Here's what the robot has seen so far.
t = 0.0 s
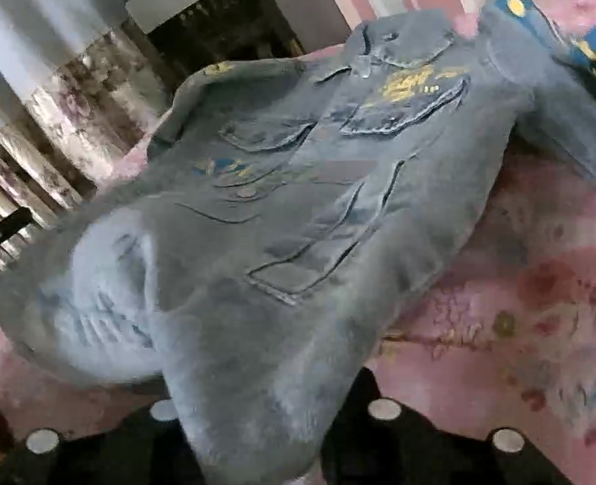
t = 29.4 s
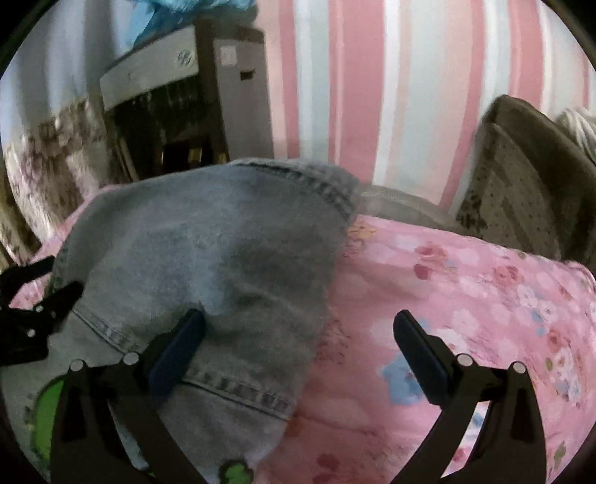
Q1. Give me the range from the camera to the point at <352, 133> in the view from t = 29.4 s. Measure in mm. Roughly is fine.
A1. I'd say 598 mm.

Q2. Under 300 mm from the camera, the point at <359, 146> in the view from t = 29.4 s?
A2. No

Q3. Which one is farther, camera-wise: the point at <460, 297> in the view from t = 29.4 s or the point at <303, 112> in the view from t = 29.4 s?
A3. Farther: the point at <303, 112> in the view from t = 29.4 s

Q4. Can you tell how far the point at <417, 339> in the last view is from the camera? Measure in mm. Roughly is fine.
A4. I'd estimate 81 mm.

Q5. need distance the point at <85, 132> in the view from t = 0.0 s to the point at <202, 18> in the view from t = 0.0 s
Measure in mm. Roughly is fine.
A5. Around 392 mm, point to point.

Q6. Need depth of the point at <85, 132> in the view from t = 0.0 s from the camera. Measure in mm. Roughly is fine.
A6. Approximately 878 mm.

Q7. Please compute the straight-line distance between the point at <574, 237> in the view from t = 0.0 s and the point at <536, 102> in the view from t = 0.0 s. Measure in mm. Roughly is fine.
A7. Close to 82 mm.

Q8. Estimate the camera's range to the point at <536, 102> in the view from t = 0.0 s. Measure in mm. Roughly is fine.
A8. Depth: 207 mm.

